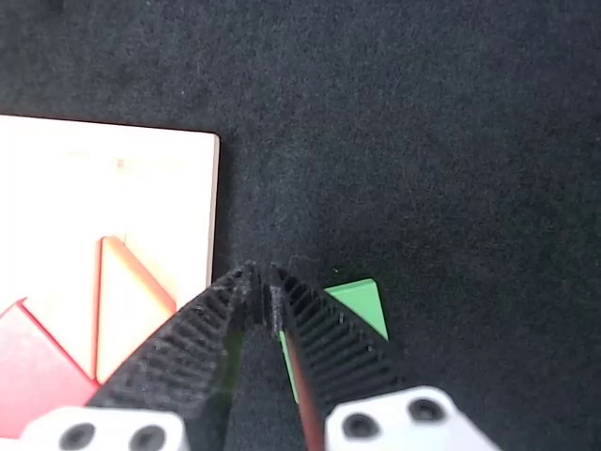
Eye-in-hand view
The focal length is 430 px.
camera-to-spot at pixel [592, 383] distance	15.6 cm.
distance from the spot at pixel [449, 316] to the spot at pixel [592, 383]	5.9 cm.
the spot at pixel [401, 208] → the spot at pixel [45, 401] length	14.0 cm.
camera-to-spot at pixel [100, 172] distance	14.8 cm.
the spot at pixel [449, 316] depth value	15.4 cm.
